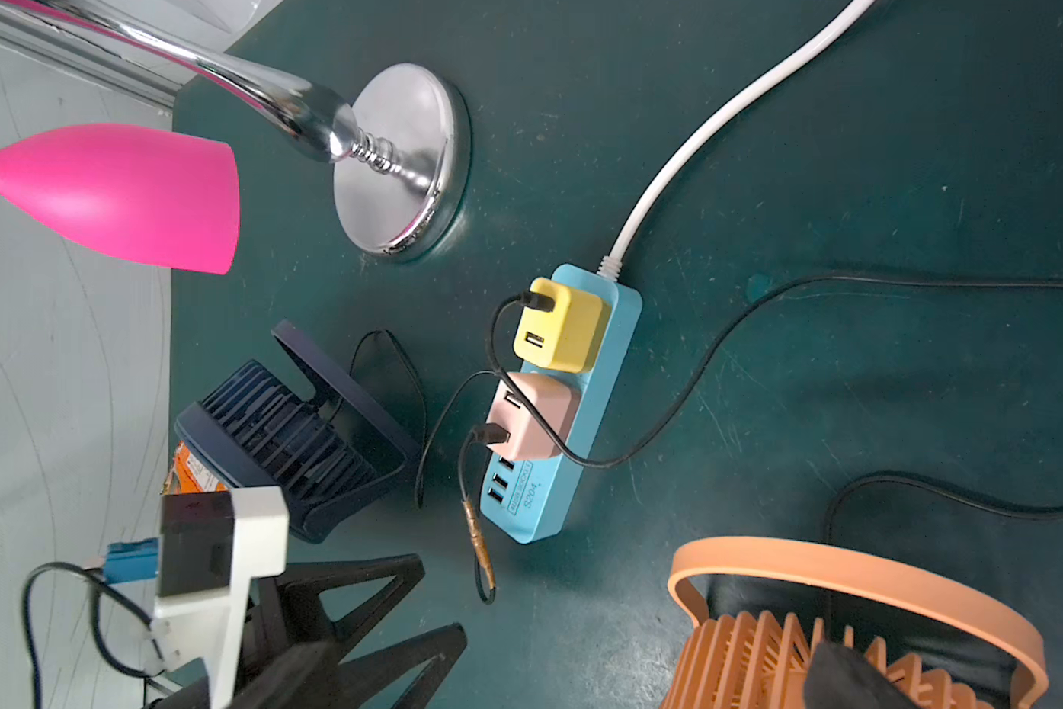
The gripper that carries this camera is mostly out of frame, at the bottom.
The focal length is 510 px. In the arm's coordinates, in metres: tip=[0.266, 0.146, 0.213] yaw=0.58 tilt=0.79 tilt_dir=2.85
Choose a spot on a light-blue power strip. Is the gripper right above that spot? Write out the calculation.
Light-blue power strip: at (532, 509)
Where the gripper would land: (720, 570)
Gap right in the image ≈ -0.129 m
Gap up in the image ≈ 0.008 m
Image right, in the arm's axes = (cos(yaw), sin(yaw)) = (cos(0.58), sin(0.58)) = (0.836, 0.548)
Image up, in the arm's axes = (-sin(yaw), cos(yaw)) = (-0.548, 0.836)
Move = gap right * image right + gap up * image up = -0.129 * (0.836, 0.548) + 0.008 * (-0.548, 0.836) = (-0.112, -0.064) m
Target = tip + move = (0.266, 0.146) + (-0.112, -0.064) = (0.154, 0.082) m
Distance to move = sqrt((-0.112)^2 + (-0.064)^2) = 0.129 m
Lined up (within 0.02 m)? 0.129 >= 0.02, so no
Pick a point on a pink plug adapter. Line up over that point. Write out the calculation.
Pink plug adapter: at (552, 395)
Where the gripper would land: (720, 570)
Gap right in the image ≈ -0.104 m
Gap up in the image ≈ 0.071 m
Image right, in the arm's axes = (cos(yaw), sin(yaw)) = (cos(0.58), sin(0.58)) = (0.836, 0.548)
Image up, in the arm's axes = (-sin(yaw), cos(yaw)) = (-0.548, 0.836)
Move = gap right * image right + gap up * image up = -0.104 * (0.836, 0.548) + 0.071 * (-0.548, 0.836) = (-0.126, 0.002) m
Target = tip + move = (0.266, 0.146) + (-0.126, 0.002) = (0.140, 0.148) m
Distance to move = sqrt((-0.126)^2 + 0.002^2) = 0.126 m
Lined up before the move (within 0.02 m)? 0.126 >= 0.02, so no
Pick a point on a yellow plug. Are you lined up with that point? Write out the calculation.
Yellow plug: at (557, 338)
Where the gripper would land: (720, 570)
Gap right in the image ≈ -0.090 m
Gap up in the image ≈ 0.097 m
Image right, in the arm's axes = (cos(yaw), sin(yaw)) = (cos(0.58), sin(0.58)) = (0.836, 0.548)
Image up, in the arm's axes = (-sin(yaw), cos(yaw)) = (-0.548, 0.836)
Move = gap right * image right + gap up * image up = -0.090 * (0.836, 0.548) + 0.097 * (-0.548, 0.836) = (-0.128, 0.032) m
Target = tip + move = (0.266, 0.146) + (-0.128, 0.032) = (0.138, 0.178) m
Distance to move = sqrt((-0.128)^2 + 0.032^2) = 0.132 m
Lined up (within 0.02 m)? 0.132 >= 0.02, so no
